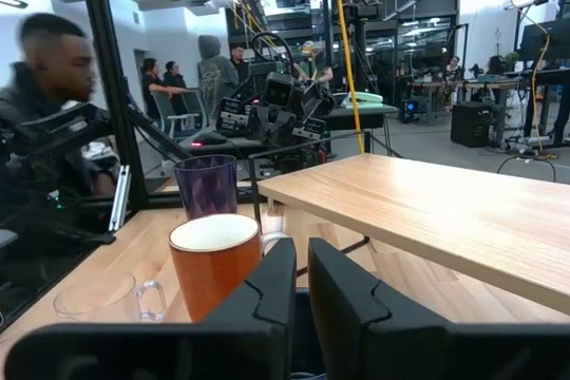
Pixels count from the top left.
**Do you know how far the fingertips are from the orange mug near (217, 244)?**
0.234 metres.

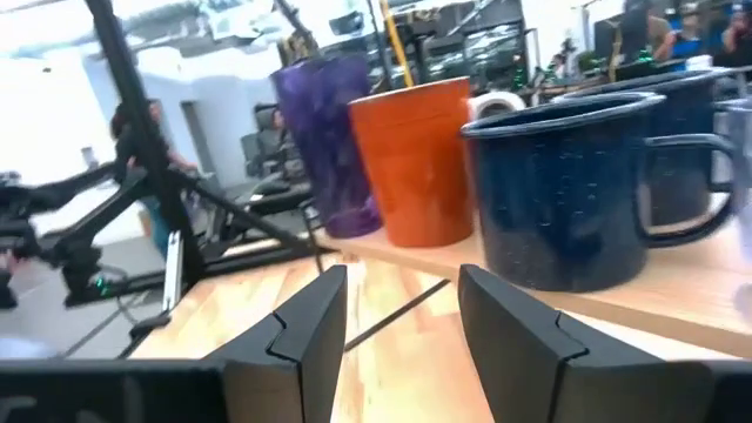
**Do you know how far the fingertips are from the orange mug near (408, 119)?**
0.179 metres.

